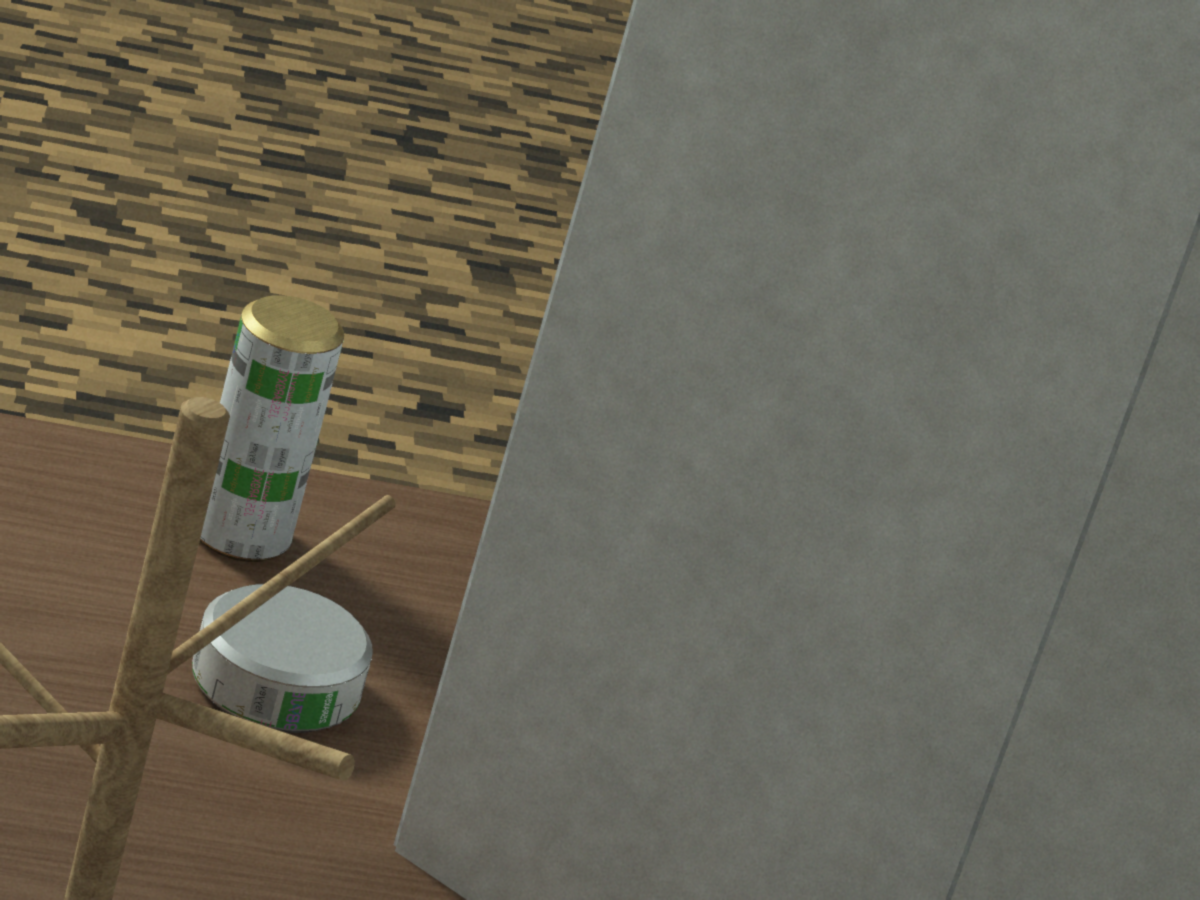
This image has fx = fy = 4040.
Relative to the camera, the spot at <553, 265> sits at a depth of 4.35 m.
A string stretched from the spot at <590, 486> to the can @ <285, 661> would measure 0.25 m.
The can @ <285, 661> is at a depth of 1.96 m.
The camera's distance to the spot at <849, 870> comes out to 1.75 m.
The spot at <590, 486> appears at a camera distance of 1.78 m.
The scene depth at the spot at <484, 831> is 1.87 m.
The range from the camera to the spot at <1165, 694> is 1.64 m.
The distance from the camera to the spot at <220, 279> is 4.13 m.
